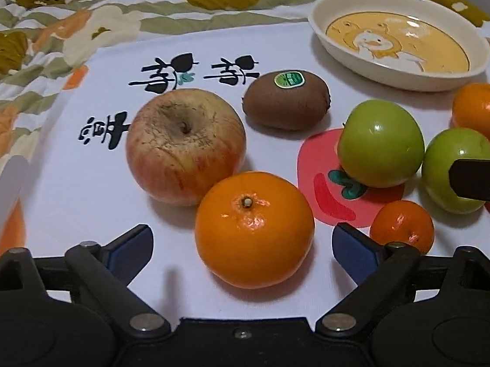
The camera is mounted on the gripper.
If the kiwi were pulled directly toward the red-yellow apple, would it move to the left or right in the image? left
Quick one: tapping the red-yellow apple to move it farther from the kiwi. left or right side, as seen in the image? right
